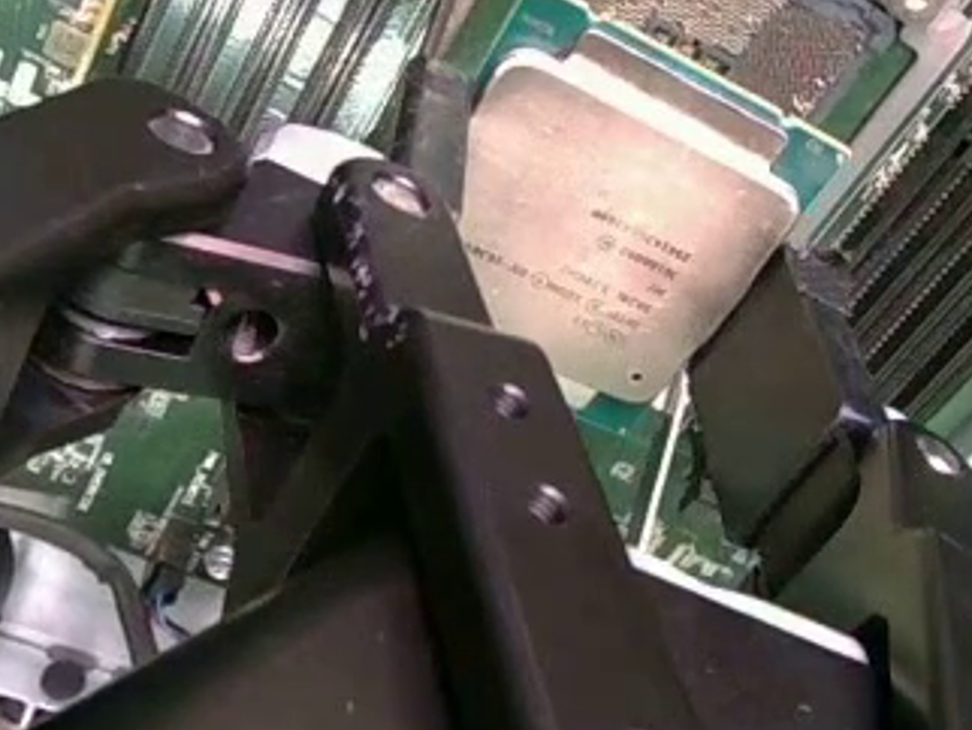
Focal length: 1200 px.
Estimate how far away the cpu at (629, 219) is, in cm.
15.4
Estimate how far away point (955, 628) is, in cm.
9.1
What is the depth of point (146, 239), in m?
0.10
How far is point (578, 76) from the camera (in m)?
0.14
